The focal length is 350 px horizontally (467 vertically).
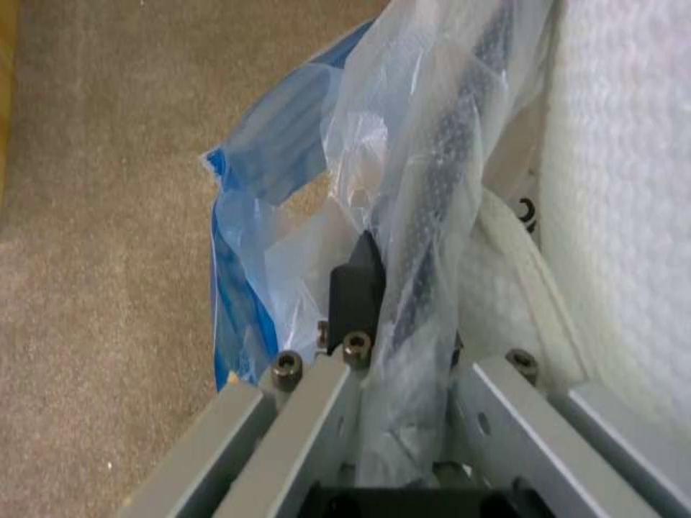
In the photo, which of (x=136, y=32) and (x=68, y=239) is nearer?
(x=68, y=239)

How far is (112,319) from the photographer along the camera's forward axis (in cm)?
43.6

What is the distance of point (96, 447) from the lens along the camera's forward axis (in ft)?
1.297

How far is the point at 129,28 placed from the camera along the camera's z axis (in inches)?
22.34

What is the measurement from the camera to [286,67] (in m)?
0.581

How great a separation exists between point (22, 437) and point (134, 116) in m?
0.341

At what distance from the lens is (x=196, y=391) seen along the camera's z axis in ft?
1.390

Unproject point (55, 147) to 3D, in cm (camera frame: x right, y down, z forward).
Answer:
(-41.0, -12.0, 49.2)

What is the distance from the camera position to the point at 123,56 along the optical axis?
1.806 feet

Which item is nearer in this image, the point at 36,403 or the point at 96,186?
the point at 36,403

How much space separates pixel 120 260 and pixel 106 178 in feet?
0.330

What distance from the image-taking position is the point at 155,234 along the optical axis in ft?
1.553

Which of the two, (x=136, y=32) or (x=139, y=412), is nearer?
(x=139, y=412)

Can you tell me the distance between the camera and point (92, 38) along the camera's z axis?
1.816 ft

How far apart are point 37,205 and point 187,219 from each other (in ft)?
0.639

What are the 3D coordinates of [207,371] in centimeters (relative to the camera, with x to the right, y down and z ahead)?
(-16.9, 10.2, 43.2)

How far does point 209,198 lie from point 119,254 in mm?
127

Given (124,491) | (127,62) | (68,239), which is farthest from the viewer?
(127,62)

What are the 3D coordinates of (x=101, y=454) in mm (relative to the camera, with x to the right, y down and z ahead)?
(-275, 165, 394)

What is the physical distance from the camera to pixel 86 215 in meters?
0.470

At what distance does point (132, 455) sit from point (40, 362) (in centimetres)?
14.1

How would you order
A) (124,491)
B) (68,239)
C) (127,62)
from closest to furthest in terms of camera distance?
1. (124,491)
2. (68,239)
3. (127,62)

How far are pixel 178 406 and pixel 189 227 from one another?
177 mm
